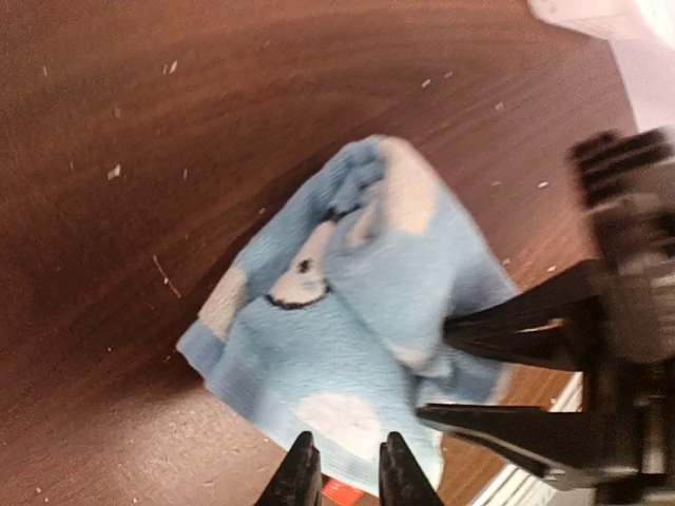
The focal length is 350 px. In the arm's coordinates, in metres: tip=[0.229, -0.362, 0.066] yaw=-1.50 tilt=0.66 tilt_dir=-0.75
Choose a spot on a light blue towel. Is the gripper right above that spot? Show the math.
Light blue towel: pixel (314, 336)
Where the gripper would land: (303, 406)
Offset right in the image ~ 0.003 m
Offset up in the image ~ 0.028 m
Image right, in the arm's axes = (cos(yaw), sin(yaw)) = (cos(-1.50), sin(-1.50)) = (0.071, -0.997)
Image up, in the arm's axes = (-sin(yaw), cos(yaw)) = (0.997, 0.071)
Move = offset right * image right + offset up * image up = 0.003 * (0.071, -0.997) + 0.028 * (0.997, 0.071) = (0.028, -0.001) m
Goal = tip + move = (0.229, -0.362) + (0.028, -0.001) = (0.257, -0.363) m
Length of the move = sqrt(0.028**2 + (-0.001)**2) = 0.028 m
Lined up (within 0.02 m)? 0.028 >= 0.02, so no
